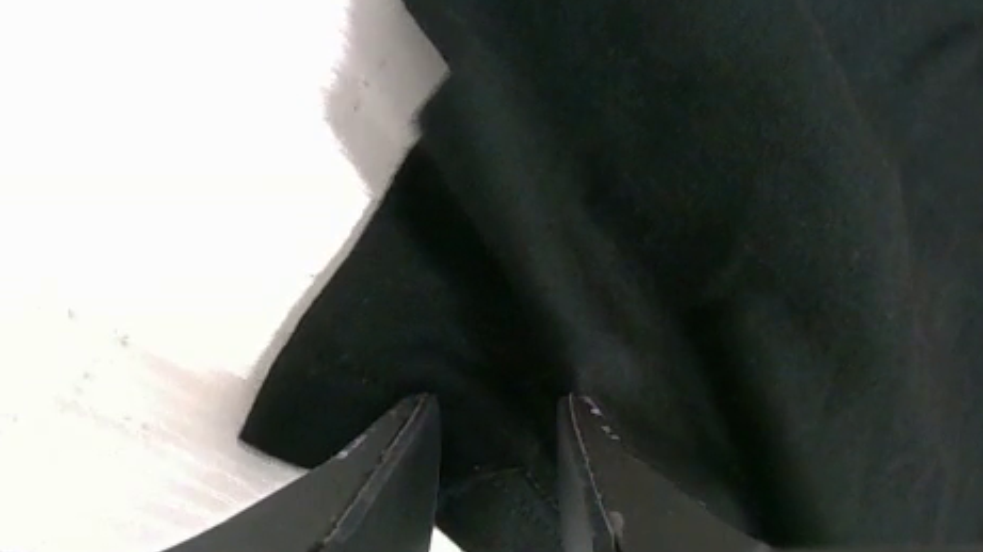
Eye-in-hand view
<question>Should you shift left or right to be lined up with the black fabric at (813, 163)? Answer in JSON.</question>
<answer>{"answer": "right"}</answer>
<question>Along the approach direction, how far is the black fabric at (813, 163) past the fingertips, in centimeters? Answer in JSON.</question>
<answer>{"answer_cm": 5.4}</answer>
